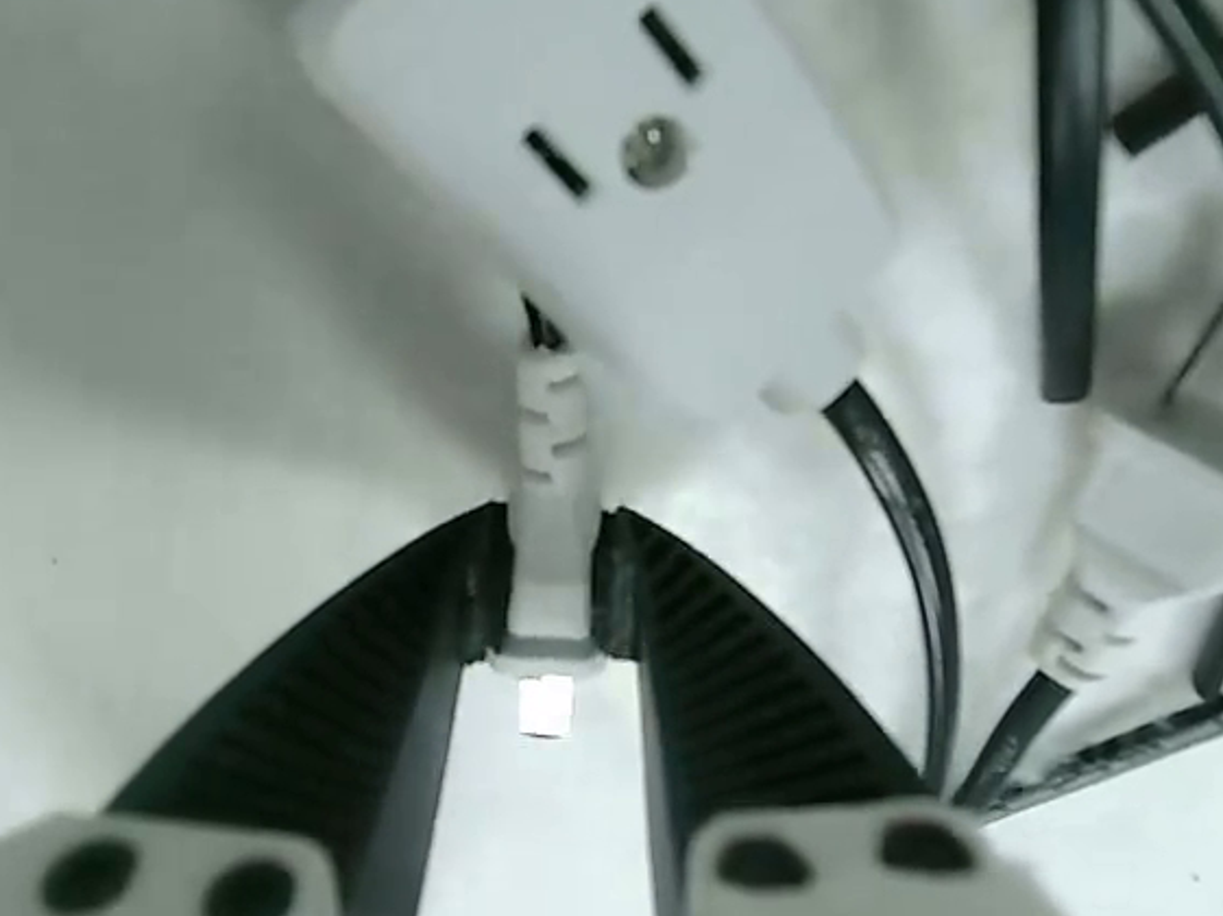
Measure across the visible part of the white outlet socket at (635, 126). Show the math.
Physical size ≈ 2.7 cm
Edge pixels: (503, 262), (755, 5)
Size in the image = sqrt((755 - 503)^2 + (262 - 5)^2) = 360 px
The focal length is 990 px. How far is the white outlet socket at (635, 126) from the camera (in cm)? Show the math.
Depth = focal length * physical size / size in the image = 990 * 2.7 / 360 = 7.4 cm
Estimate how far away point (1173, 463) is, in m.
0.105
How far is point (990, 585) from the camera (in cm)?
13.3
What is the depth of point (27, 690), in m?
0.159
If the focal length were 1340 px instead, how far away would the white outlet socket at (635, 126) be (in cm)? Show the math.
Depth = focal length * physical size / size in the image = 1340 * 2.7 / 360 = 10.1 cm
